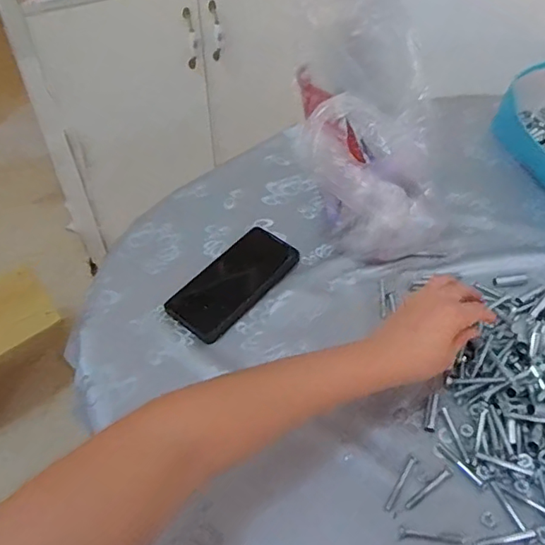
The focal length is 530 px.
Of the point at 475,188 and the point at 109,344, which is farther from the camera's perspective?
the point at 475,188

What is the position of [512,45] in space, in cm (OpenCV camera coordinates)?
(44.6, -42.1, 98.8)

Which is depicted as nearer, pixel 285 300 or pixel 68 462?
pixel 68 462

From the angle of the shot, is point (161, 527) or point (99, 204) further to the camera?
point (99, 204)

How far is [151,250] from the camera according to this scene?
676mm

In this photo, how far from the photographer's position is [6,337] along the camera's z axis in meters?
1.16

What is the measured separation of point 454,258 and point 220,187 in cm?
32.7

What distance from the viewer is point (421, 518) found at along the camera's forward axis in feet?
1.54

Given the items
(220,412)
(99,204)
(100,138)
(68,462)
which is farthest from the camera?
(99,204)

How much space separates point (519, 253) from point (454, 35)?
587 millimetres

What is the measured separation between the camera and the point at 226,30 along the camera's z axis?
1237mm

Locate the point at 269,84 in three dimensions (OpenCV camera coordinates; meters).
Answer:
(-0.008, -0.493, 1.395)

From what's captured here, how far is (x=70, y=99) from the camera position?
125.7 cm

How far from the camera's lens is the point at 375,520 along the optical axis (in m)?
0.47

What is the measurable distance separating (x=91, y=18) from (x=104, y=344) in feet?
2.77

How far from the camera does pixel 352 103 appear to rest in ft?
1.77

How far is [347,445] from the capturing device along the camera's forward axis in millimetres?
512

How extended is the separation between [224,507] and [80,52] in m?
1.06

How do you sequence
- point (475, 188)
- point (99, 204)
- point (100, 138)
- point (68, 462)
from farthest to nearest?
point (99, 204) > point (100, 138) > point (475, 188) > point (68, 462)

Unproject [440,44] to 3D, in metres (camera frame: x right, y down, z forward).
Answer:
(0.343, -0.465, 1.084)

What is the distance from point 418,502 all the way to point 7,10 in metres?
1.12

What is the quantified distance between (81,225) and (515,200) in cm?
127.7

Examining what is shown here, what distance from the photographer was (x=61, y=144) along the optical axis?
1.35 meters
